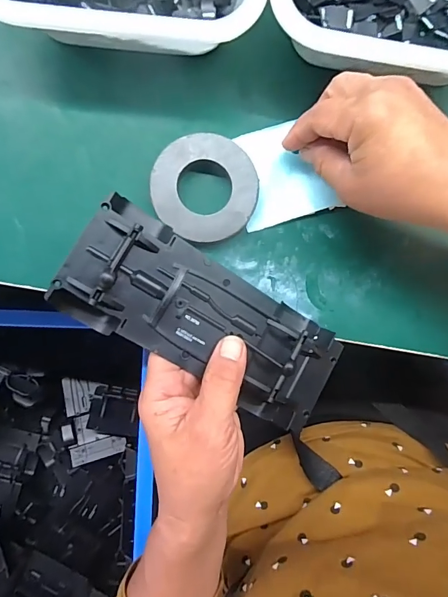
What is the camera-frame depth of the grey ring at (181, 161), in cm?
29.0
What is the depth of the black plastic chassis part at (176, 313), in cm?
25.8
